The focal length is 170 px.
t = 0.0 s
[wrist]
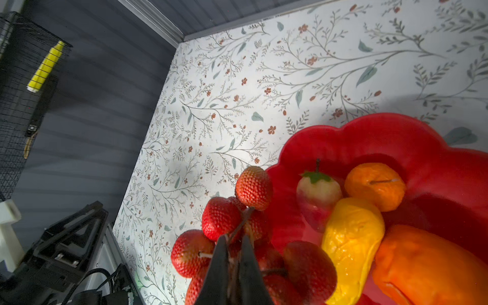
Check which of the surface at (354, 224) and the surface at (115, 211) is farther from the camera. The surface at (115, 211).
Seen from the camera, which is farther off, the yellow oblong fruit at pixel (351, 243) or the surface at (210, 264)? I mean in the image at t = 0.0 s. The yellow oblong fruit at pixel (351, 243).
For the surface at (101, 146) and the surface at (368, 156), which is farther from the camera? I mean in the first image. The surface at (101, 146).
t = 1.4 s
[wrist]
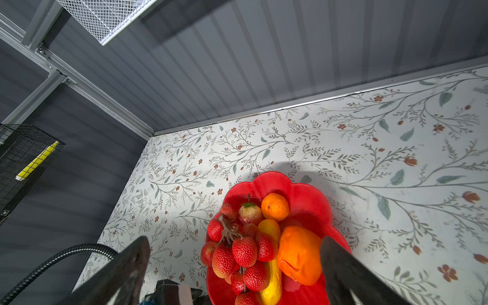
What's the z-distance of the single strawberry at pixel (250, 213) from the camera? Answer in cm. 33.2 centimetres.
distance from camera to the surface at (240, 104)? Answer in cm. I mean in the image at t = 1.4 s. 58.8 centimetres.
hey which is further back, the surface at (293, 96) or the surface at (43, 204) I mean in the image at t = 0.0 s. The surface at (43, 204).
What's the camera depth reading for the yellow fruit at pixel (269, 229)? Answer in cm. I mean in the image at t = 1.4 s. 28.9 centimetres.
